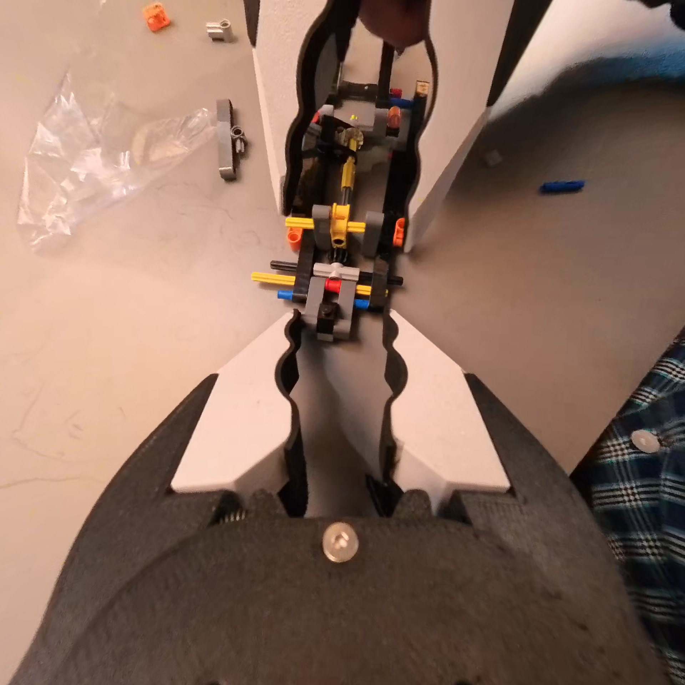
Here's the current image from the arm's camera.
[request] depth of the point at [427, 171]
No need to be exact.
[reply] 12 cm
